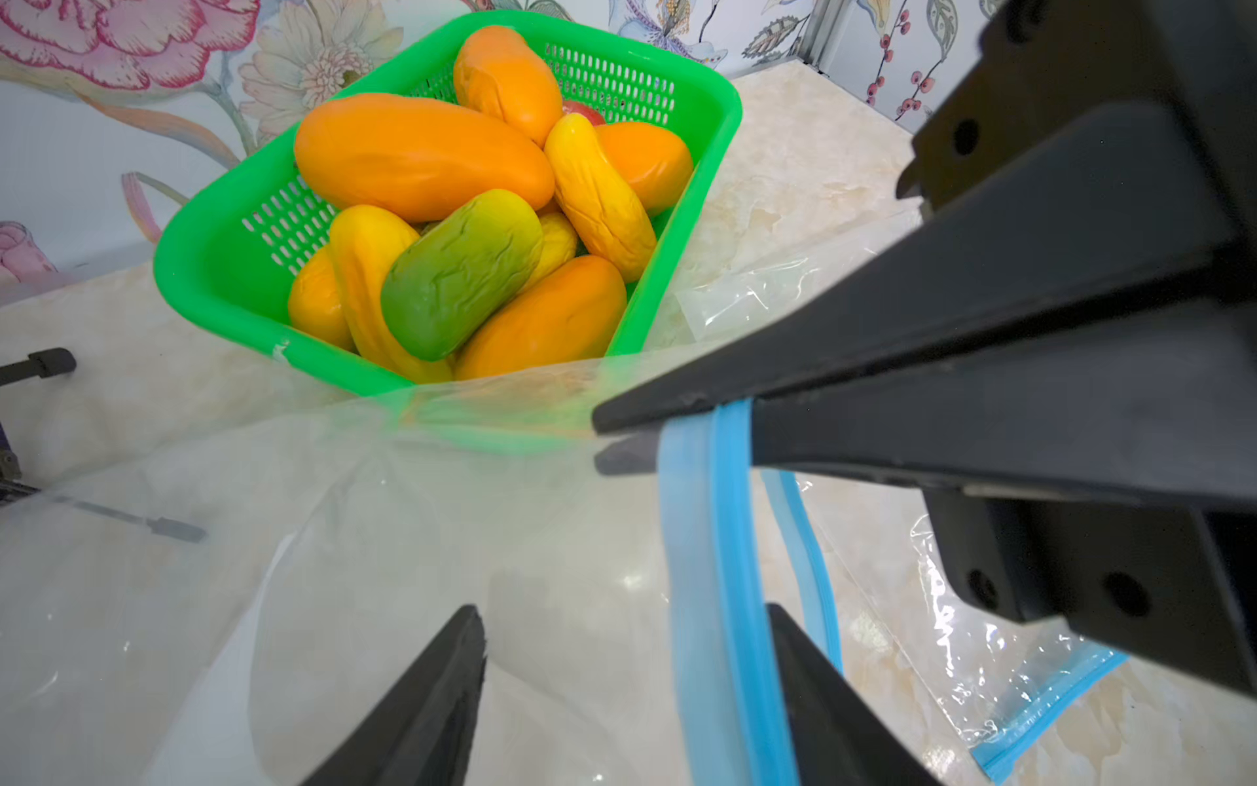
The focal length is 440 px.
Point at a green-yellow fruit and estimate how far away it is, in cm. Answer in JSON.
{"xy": [469, 263], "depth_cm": 23.7}
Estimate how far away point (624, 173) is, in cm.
33.6
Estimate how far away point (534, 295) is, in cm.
26.7
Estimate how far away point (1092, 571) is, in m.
0.07
